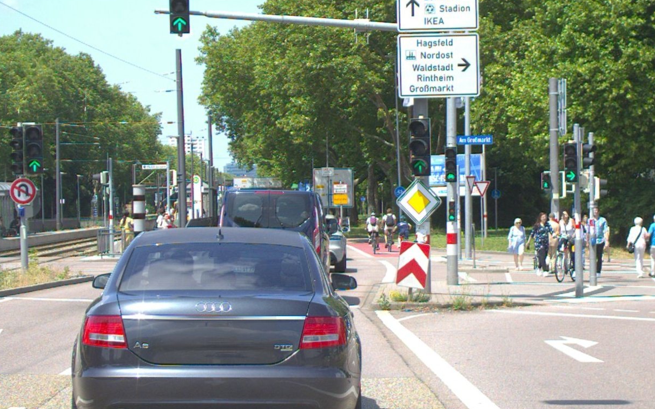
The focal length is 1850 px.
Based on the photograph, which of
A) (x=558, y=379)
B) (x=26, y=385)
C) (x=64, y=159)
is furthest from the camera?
(x=64, y=159)

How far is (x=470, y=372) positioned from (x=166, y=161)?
51992 millimetres

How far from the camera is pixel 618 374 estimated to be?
18.0 metres

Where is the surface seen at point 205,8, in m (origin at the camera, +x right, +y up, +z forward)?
(-2.37, 3.76, 35.92)

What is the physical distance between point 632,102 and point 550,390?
59975 mm

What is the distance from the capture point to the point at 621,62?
74199 mm

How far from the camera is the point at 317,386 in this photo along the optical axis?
419 inches

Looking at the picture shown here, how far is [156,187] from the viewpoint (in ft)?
203

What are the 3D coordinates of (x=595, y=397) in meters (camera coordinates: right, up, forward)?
(2.25, -1.61, 15.53)

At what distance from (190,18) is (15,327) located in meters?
12.9

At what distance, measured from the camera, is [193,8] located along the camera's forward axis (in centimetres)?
3587

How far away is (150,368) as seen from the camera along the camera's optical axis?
35.0ft

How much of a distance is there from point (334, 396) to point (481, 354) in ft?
32.4

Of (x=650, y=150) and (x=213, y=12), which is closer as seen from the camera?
(x=213, y=12)

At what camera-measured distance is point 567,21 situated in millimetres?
77964

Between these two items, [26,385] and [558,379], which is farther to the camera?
[558,379]

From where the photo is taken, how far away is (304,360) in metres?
10.7

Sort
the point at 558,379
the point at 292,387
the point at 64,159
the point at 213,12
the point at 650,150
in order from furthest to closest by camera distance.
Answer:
the point at 650,150
the point at 64,159
the point at 213,12
the point at 558,379
the point at 292,387

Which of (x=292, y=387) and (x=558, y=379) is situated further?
(x=558, y=379)

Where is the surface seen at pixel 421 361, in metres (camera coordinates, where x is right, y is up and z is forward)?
(0.98, -1.63, 19.38)

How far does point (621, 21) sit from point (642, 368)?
197 feet

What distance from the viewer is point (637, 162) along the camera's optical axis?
76258 mm

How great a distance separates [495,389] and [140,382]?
6.02 m
